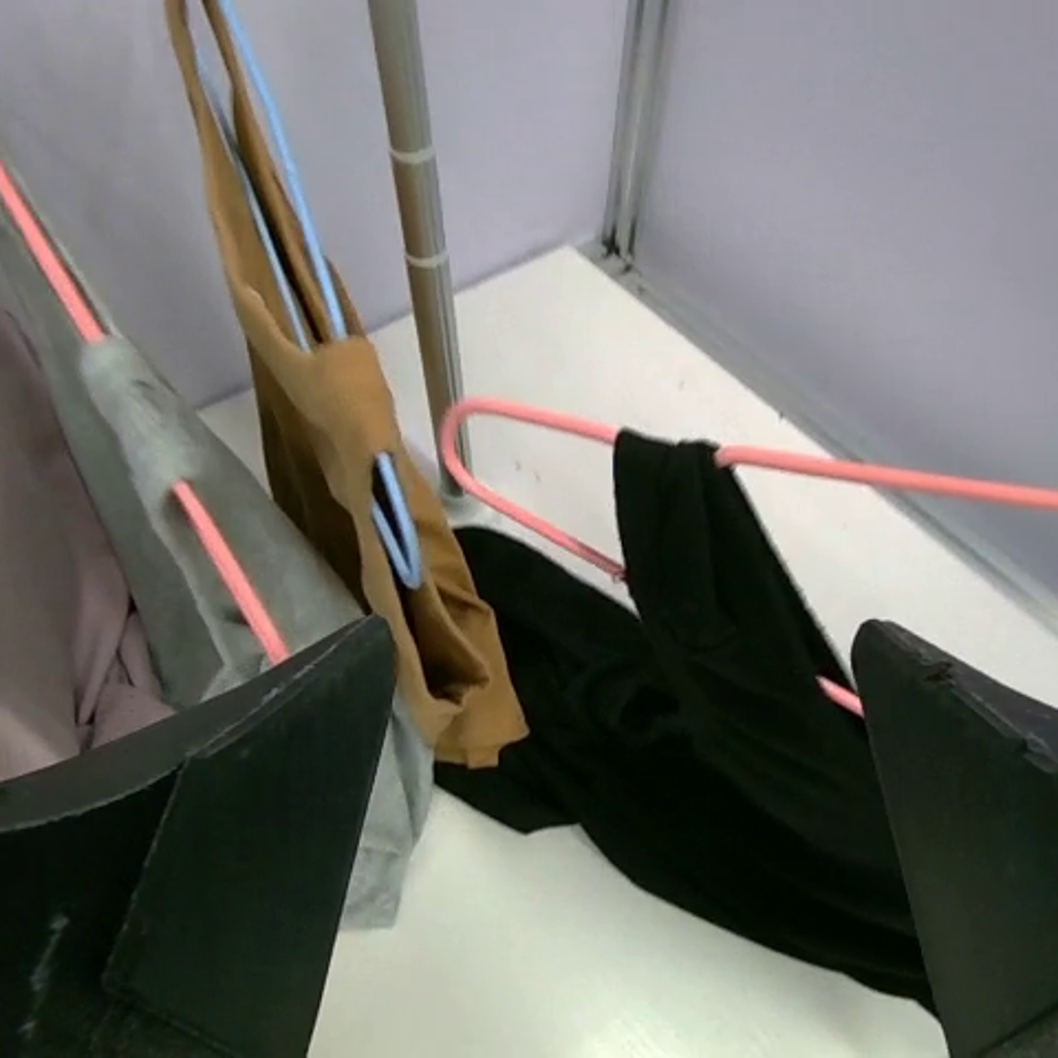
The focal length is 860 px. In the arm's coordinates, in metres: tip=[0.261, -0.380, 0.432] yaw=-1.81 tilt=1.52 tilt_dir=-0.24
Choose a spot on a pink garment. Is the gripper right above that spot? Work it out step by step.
Pink garment: at (45, 677)
Where the gripper would land: (535, 1022)
Offset right in the picture: about -0.238 m
Offset up in the picture: about 0.106 m
Picture right, in the arm's axes = (cos(yaw), sin(yaw)) = (cos(-1.81), sin(-1.81)) = (-0.237, -0.972)
Picture up, in the arm's axes = (-sin(yaw), cos(yaw)) = (0.972, -0.237)
Move = offset right * picture right + offset up * picture up = -0.238 * (-0.237, -0.972) + 0.106 * (0.972, -0.237) = (0.159, 0.206) m
Goal = tip + move = (0.261, -0.380) + (0.159, 0.206) = (0.420, -0.174) m
Length of the move = sqrt(0.159^2 + 0.206^2) = 0.260 m
Lined up (within 0.02 m)? 0.260 >= 0.02, so no
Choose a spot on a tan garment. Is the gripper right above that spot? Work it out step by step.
Tan garment: at (322, 402)
Where the gripper would land: (535, 1022)
Offset right in the picture: about -0.097 m
Offset up in the picture: about 0.138 m
Picture right, in the arm's axes = (cos(yaw), sin(yaw)) = (cos(-1.81), sin(-1.81)) = (-0.237, -0.972)
Picture up, in the arm's axes = (-sin(yaw), cos(yaw)) = (0.972, -0.237)
Move = offset right * picture right + offset up * picture up = -0.097 * (-0.237, -0.972) + 0.138 * (0.972, -0.237) = (0.157, 0.062) m
Goal = tip + move = (0.261, -0.380) + (0.157, 0.062) = (0.418, -0.318) m
Length of the move = sqrt(0.157^2 + 0.062^2) = 0.169 m
Lined up (within 0.02 m)? 0.169 >= 0.02, so no
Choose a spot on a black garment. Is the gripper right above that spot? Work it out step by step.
Black garment: at (699, 836)
Where the gripper would land: (535, 1022)
Offset right in the picture: about 0.091 m
Offset up in the picture: about 0.100 m
Picture right, in the arm's axes = (cos(yaw), sin(yaw)) = (cos(-1.81), sin(-1.81)) = (-0.237, -0.972)
Picture up, in the arm's axes = (-sin(yaw), cos(yaw)) = (0.972, -0.237)
Move = offset right * picture right + offset up * picture up = 0.091 * (-0.237, -0.972) + 0.100 * (0.972, -0.237) = (0.076, -0.112) m
Goal = tip + move = (0.261, -0.380) + (0.076, -0.112) = (0.337, -0.492) m
Length of the move = sqrt(0.076^2 + (-0.112)^2) = 0.135 m
Lined up (within 0.02 m)? 0.135 >= 0.02, so no
